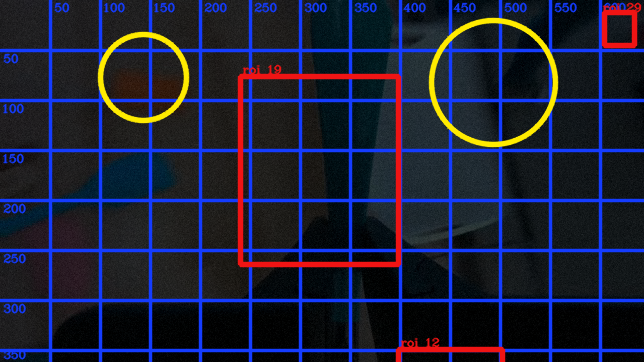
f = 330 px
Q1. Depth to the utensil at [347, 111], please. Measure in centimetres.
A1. 8 cm

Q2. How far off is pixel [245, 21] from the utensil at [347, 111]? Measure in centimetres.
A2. 32 cm

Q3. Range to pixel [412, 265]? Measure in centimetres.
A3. 7 cm

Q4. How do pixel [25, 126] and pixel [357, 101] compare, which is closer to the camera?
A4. pixel [357, 101]

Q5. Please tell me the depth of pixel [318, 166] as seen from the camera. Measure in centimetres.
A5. 35 cm

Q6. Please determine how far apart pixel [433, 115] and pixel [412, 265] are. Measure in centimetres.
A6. 32 cm

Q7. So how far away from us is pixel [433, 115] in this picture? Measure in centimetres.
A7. 37 cm

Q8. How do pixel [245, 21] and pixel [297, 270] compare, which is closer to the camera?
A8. pixel [297, 270]

